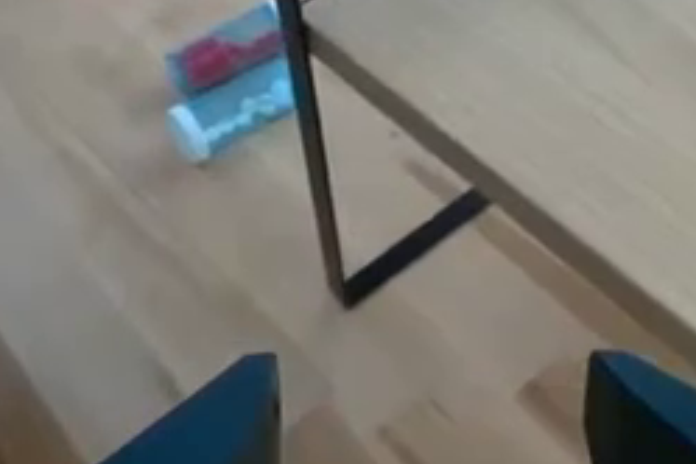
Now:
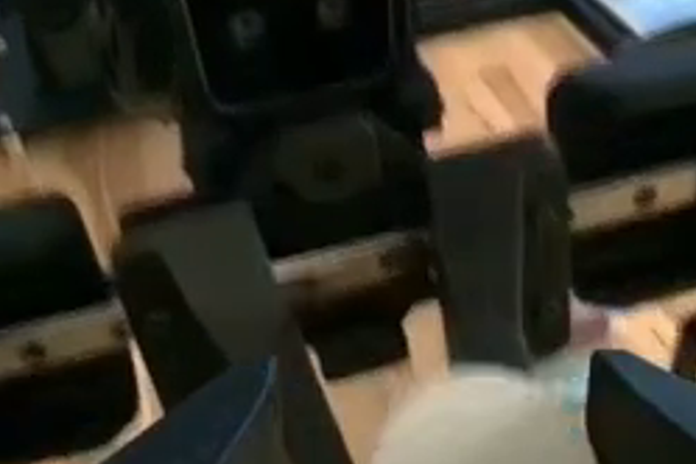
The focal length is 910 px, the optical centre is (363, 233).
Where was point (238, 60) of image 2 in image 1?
out of view
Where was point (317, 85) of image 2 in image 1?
out of view
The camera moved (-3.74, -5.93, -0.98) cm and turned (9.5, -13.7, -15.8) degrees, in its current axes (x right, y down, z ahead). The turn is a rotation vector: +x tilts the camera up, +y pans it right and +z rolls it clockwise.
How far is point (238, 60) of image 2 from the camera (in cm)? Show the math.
In image 1: out of view, so can't triangulate
Depth by eye: about 18.1 cm
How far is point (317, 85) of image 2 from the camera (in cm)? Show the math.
In image 1: out of view, so can't triangulate
Depth by eye: about 19.2 cm
